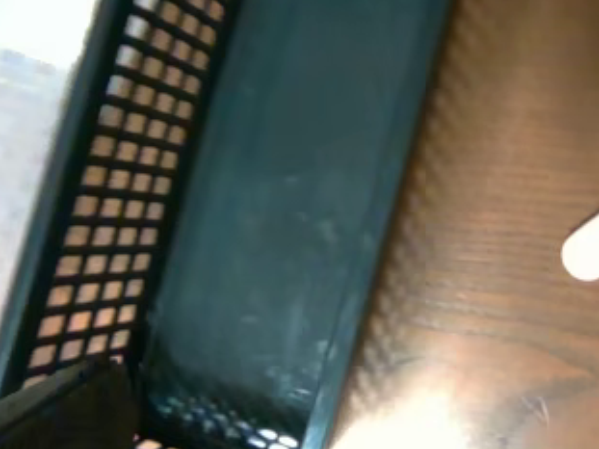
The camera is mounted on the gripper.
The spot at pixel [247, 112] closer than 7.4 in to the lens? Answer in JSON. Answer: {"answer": false}
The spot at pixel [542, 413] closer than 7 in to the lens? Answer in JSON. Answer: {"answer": false}
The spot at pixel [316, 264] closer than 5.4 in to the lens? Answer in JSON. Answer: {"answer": false}
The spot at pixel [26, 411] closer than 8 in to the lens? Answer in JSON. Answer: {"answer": true}
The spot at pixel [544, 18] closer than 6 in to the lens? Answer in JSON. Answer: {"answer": false}
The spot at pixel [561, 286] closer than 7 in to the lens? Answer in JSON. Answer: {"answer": false}
